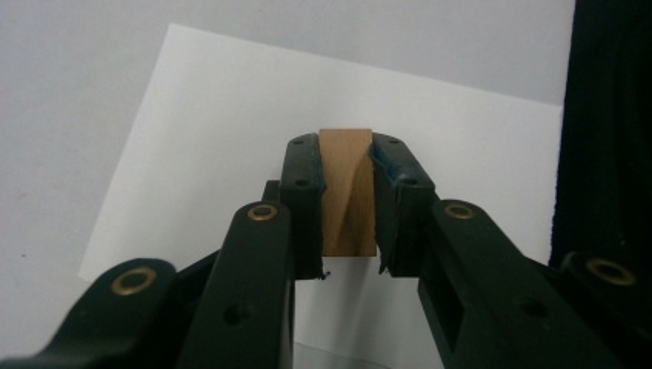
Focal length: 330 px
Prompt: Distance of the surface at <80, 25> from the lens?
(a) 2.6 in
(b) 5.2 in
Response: (b)

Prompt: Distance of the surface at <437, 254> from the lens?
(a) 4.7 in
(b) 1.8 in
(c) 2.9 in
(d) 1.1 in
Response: (c)

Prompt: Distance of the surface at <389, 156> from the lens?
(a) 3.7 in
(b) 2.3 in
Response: (a)

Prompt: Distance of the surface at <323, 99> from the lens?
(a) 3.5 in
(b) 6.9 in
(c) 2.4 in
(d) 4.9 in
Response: (d)

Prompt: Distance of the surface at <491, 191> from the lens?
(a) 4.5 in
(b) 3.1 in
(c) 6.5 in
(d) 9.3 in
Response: (a)

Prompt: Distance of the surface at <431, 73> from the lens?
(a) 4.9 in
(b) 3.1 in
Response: (a)

